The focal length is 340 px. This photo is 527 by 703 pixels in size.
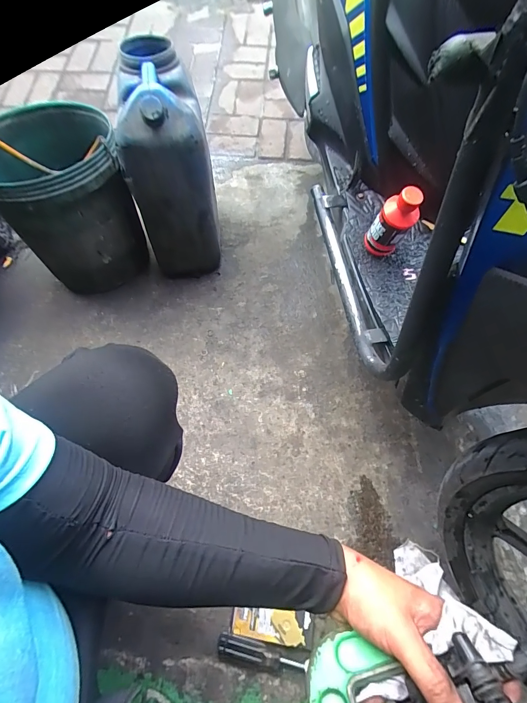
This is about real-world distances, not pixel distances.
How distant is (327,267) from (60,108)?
2.435 ft

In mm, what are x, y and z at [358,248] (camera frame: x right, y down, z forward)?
(166, -179, 589)

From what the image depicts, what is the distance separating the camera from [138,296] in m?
0.91

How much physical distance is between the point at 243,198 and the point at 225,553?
1079mm

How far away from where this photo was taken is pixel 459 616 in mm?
282

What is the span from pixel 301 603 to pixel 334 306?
26.91 inches

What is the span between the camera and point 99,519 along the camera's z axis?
0.28 m

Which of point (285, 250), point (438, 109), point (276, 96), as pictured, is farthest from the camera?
point (276, 96)

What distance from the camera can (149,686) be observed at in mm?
534

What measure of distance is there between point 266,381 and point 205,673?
0.52 metres

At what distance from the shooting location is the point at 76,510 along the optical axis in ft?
0.86

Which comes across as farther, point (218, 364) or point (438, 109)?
point (218, 364)

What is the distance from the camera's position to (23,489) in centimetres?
23.1

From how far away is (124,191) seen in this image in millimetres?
750

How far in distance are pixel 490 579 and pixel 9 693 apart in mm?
602

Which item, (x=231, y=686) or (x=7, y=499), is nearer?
(x=7, y=499)

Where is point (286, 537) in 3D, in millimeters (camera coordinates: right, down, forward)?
(22, 177, 322)

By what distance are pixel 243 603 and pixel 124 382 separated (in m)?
0.24

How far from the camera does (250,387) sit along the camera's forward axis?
77.6 centimetres

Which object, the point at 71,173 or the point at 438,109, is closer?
the point at 438,109

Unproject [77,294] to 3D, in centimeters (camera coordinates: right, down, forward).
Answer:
(-51.0, -15.5, 92.7)

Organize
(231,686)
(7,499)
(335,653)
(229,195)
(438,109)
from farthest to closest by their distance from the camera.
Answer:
1. (229,195)
2. (231,686)
3. (438,109)
4. (335,653)
5. (7,499)

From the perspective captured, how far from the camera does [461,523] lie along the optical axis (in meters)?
0.50
